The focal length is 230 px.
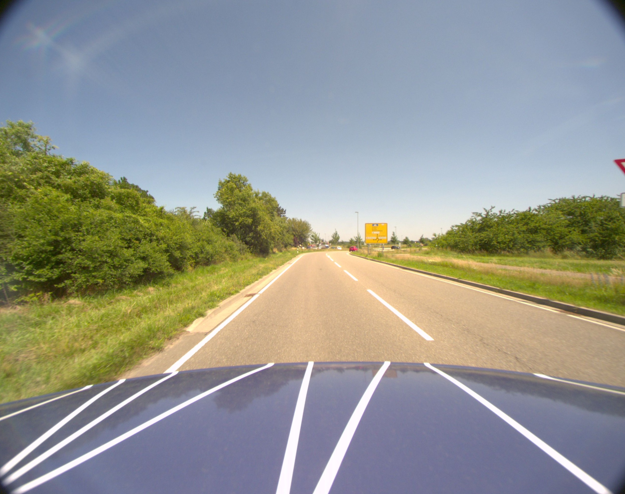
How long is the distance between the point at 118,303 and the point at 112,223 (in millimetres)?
3108

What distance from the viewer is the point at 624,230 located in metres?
25.8

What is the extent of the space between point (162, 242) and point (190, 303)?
4486mm

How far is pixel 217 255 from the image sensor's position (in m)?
15.8

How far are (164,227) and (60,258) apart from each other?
3916mm

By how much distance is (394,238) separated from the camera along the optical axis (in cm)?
6049

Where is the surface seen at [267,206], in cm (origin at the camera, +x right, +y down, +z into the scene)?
(-608, -549, 3054)

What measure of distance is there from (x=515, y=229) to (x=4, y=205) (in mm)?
45861

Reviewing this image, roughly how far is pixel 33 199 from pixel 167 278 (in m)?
4.62

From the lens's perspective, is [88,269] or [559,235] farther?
[559,235]

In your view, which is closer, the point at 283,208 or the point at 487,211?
the point at 487,211

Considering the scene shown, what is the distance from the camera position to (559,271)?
44.0 feet

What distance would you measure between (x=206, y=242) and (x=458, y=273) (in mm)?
15404

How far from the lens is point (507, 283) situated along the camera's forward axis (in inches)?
355

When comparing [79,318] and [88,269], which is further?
[88,269]

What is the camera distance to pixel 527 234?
31.3 metres

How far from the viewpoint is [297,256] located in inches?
1209

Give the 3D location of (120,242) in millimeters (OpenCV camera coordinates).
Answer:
(-6399, -156, 7482)

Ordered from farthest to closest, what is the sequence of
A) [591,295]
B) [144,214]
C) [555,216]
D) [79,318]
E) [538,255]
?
[555,216], [538,255], [144,214], [591,295], [79,318]

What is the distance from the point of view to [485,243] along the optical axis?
32.3 meters

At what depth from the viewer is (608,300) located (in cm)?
557

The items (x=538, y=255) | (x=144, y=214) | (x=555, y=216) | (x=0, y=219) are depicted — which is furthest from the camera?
(x=555, y=216)

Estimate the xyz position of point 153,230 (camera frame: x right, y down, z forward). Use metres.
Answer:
(-6.56, -0.70, 9.26)
